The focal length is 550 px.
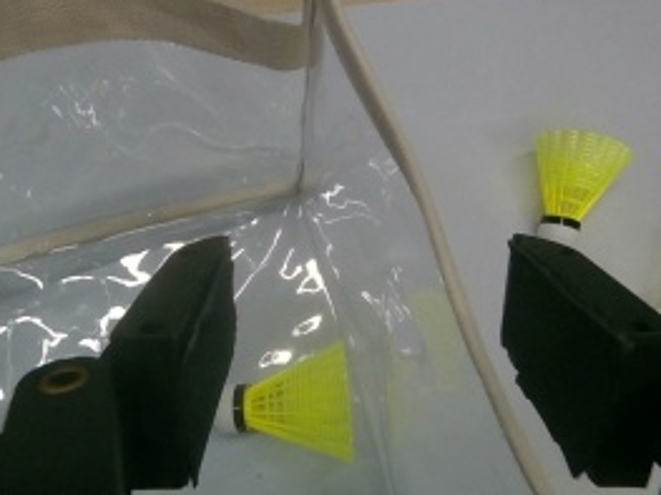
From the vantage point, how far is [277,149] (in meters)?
0.339

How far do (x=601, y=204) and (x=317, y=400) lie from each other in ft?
0.867

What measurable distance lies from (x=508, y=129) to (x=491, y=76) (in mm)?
46

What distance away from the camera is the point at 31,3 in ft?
0.655

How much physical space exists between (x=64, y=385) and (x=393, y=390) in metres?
0.295

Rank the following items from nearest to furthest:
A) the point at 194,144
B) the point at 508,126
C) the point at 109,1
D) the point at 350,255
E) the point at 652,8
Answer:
the point at 109,1, the point at 194,144, the point at 350,255, the point at 508,126, the point at 652,8

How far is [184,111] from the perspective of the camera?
0.927 ft

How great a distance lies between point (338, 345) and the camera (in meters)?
0.343

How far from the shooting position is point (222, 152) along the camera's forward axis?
33.6cm

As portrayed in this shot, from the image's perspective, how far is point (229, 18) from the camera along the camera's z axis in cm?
20.9

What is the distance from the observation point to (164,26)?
0.716ft

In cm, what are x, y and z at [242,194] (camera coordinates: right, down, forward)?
(-5.7, -3.4, 35.2)

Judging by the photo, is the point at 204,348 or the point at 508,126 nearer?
the point at 204,348

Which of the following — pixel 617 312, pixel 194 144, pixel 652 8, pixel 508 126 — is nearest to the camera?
pixel 617 312

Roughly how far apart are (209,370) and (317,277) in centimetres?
27.0

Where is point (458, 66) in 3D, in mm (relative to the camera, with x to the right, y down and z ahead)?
(99, -141, 426)

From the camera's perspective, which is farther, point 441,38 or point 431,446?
point 441,38

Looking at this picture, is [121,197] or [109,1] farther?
[121,197]

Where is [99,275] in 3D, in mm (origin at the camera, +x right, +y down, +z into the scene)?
(-140, 17, 326)

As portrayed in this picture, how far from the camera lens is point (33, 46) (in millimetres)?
213

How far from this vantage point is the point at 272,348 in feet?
1.093

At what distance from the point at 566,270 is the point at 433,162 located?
318mm

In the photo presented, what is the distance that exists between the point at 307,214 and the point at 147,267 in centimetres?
10.8
